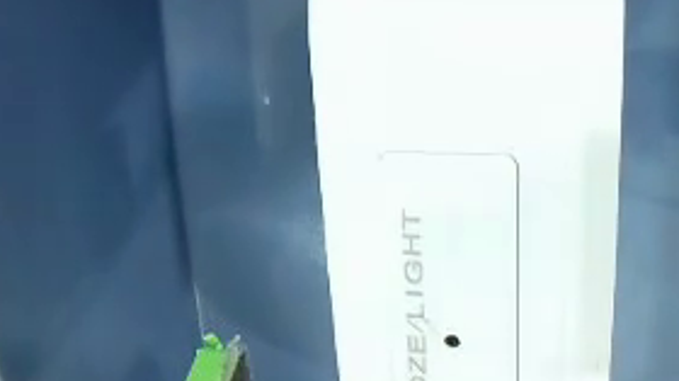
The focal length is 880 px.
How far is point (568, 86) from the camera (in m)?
0.127
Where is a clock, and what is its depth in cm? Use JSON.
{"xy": [469, 226], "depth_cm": 13.3}
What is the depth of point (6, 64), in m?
0.140
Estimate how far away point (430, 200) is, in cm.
13.2
